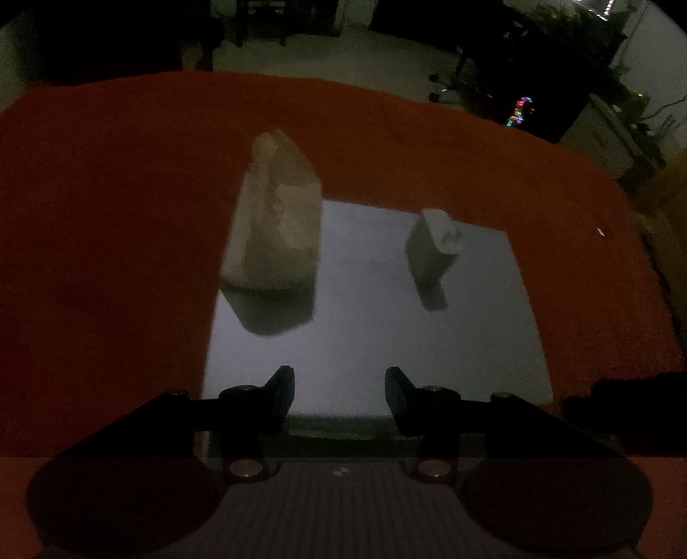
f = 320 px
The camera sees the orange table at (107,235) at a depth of 0.326 metres.
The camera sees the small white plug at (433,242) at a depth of 0.284 metres.
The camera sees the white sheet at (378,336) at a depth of 0.284 metres.
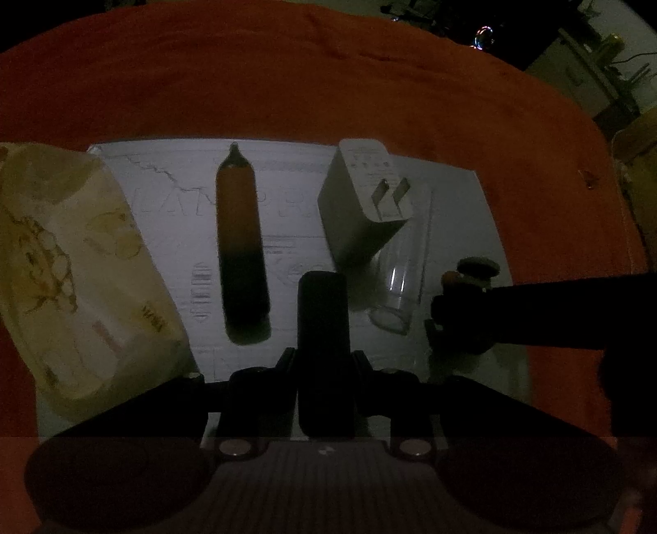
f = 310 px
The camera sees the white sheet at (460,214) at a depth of 0.232 metres.
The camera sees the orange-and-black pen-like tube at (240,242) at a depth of 0.162 metres.
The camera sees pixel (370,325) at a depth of 0.184 metres.
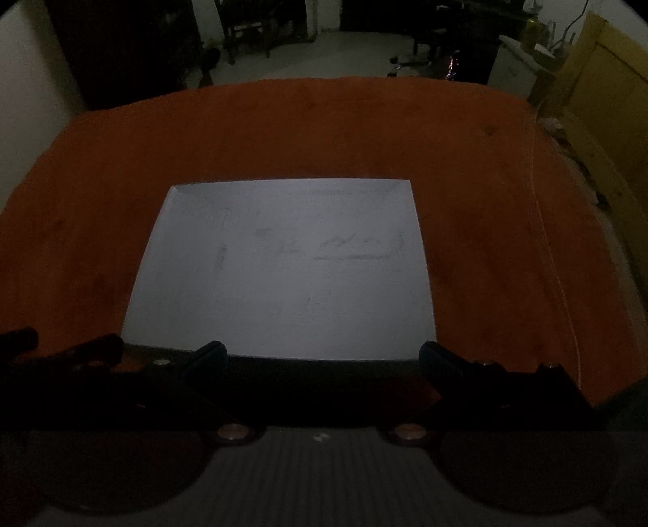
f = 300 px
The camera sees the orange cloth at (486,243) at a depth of 0.534 metres.
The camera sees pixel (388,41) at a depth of 2.062 metres.
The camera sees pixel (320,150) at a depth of 0.667 metres.
